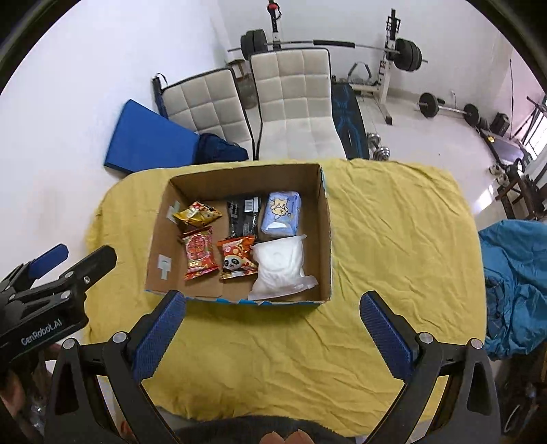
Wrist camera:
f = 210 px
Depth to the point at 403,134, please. It's roughly 1467 millimeters from the lens.
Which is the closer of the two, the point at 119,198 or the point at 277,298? The point at 277,298.
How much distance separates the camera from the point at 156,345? It's about 76 millimeters away.
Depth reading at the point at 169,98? I'd say 765 millimeters.
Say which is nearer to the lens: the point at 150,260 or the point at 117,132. That would be the point at 150,260.
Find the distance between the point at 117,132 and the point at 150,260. Best guess: 561 millimeters.
